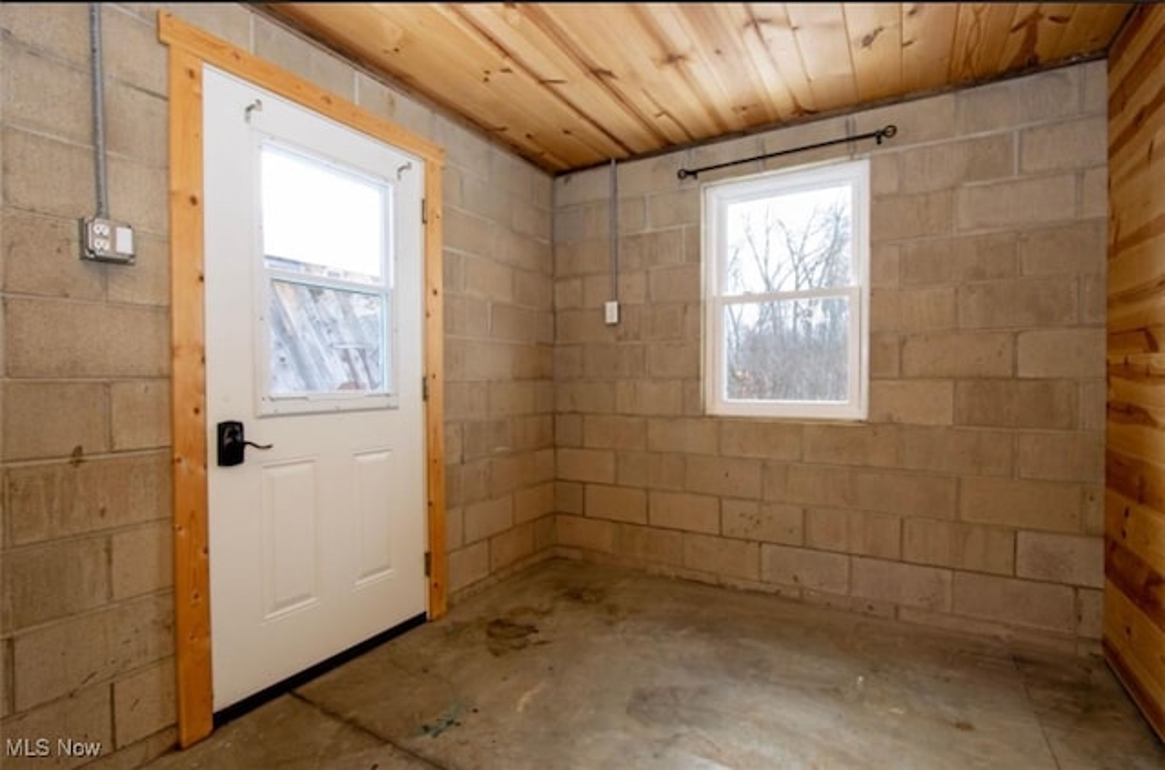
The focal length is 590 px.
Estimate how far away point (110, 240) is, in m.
1.677
